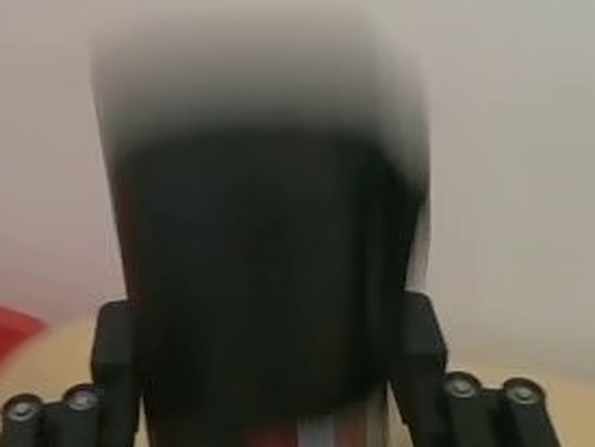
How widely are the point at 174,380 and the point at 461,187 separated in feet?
0.881

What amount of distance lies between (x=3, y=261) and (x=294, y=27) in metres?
0.245

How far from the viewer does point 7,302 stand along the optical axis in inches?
20.53

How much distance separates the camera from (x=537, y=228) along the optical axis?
1.296 ft

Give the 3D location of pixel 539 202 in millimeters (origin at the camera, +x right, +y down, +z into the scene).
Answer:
(107, -10, 389)

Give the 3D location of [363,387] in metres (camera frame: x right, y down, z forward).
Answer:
(0.011, 0.029, 0.156)

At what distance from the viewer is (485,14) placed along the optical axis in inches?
14.03

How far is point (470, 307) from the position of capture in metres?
0.426

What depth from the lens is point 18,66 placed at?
45.8 cm

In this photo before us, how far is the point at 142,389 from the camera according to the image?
0.159m

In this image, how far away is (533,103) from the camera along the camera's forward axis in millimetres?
368

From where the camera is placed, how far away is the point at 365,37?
381mm

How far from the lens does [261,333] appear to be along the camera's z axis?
0.484 ft

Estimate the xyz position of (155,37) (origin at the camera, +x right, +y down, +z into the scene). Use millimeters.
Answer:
(-72, -94, 421)

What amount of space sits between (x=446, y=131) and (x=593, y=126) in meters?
0.062
